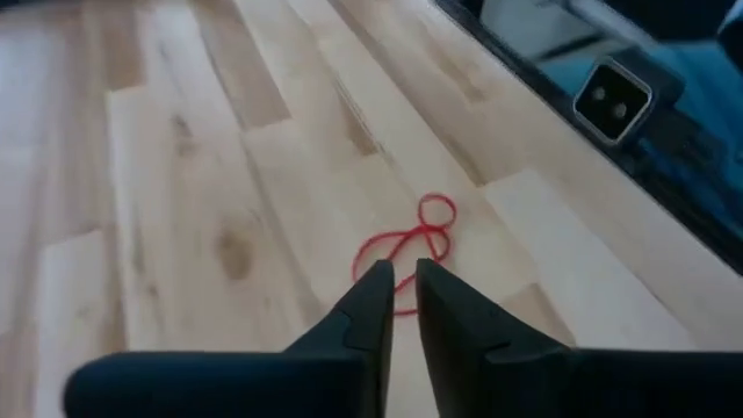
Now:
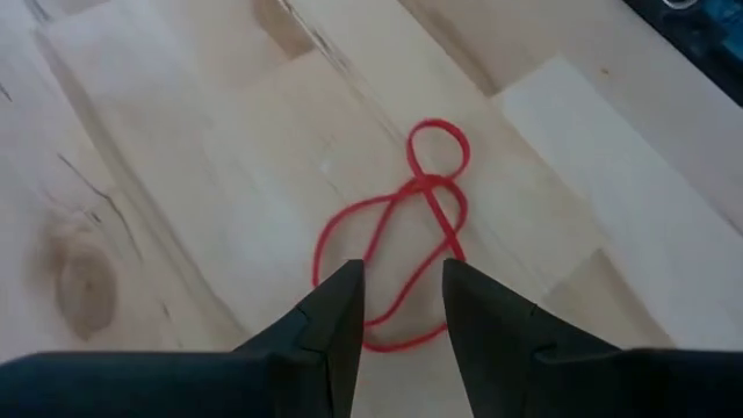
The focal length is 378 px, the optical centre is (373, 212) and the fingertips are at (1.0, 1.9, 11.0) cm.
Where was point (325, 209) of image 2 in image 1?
[366, 236]
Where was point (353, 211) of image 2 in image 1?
[382, 239]
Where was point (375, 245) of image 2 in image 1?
[391, 259]
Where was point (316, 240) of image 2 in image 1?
[358, 251]
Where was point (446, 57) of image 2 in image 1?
[454, 162]
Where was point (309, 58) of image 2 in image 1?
[373, 157]
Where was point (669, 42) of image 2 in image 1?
[616, 164]
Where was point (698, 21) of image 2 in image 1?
[634, 153]
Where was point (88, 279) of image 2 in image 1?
[240, 254]
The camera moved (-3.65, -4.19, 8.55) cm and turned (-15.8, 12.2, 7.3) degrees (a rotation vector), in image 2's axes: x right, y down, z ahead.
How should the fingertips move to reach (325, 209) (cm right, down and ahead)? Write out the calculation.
Match in image 1: (366, 236)
Lens distortion: small
With the camera's turn undone = (366, 236) rotated by (15.8, -12.2, -7.3) degrees = (279, 136)
Parallax in y = 136 − 209 = -73 px
Pixels from centre = 136 − 212 = -76 px
Depth = (focal length × move down − pixels from centre × move ahead) / parallax = (378 × (-4.19) − (-76) × 8.55) / (-73) = (-1583.82 − (-649.8)) / (-73) = -934.02 / (-73) = 12.8 cm
Right of the camera = (x − centre x) × depth / focal length = (325 − 373) × 12.8 / 378 = -1.6 cm
Down from the camera = (y − centre y) × depth / focal length = (209 − 212) × 12.8 / 378 = -0.1 cm
From the fingertips = (right, down, depth) − fingertips = (-1.6, -0.1, 12.8) − (1.0, 1.9, 11.0) = (-2.6, -2.0, 1.8) cm
Between the fingers? no
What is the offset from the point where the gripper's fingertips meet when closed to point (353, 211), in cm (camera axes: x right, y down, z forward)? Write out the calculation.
Match in image 1: (382, 239)
Lens distortion: small
With the camera's turn undone = (382, 239) rotated by (15.8, -12.2, -7.3) degrees = (296, 137)
Parallax in y = 137 − 211 = -74 px
Pixels from centre = 137 − 212 = -75 px
Depth = (focal length × move down − pixels from centre × move ahead) / parallax = (378 × (-4.19) − (-75) × 8.55) / (-74) = (-1583.82 − (-641.25)) / (-74) = -942.57 / (-74) = 12.7 cm
Right of the camera = (x − centre x) × depth / focal length = (353 − 373) × 12.7 / 378 = -0.7 cm
Down from the camera = (y − centre y) × depth / focal length = (211 − 212) × 12.7 / 378 = 0.0 cm
From the fingertips = (right, down, depth) − fingertips = (-0.7, 0.0, 12.7) − (1.0, 1.9, 11.0) = (-1.7, -1.9, 1.7) cm
Between the fingers? no
